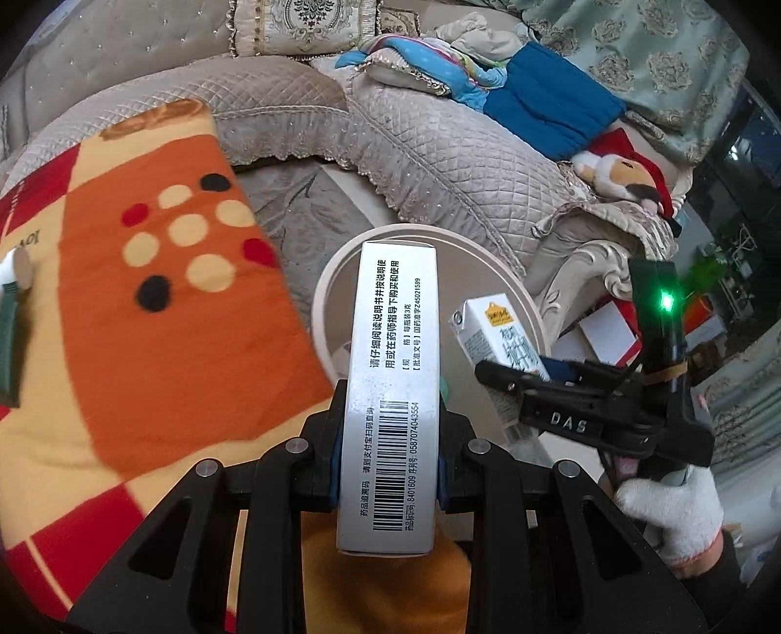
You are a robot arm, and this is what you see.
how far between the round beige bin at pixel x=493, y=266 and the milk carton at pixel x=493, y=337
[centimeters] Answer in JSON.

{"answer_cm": 17.6}

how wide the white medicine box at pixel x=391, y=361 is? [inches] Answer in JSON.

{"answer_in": 1.1}

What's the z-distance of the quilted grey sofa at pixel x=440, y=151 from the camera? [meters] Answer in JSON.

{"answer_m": 0.664}

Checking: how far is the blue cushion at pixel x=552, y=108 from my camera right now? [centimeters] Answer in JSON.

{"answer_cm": 68.4}

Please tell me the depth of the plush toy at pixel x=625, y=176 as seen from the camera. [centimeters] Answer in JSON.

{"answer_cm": 59.0}

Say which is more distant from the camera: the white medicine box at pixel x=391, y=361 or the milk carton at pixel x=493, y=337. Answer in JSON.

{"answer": "milk carton"}

